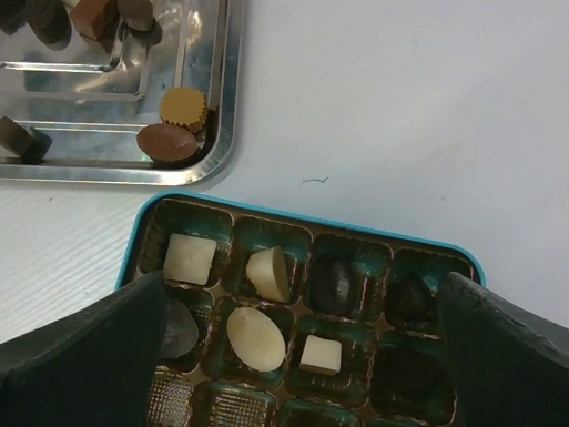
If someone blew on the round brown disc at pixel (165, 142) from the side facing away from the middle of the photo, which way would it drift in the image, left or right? Right.
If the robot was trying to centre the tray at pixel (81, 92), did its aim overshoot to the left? No.
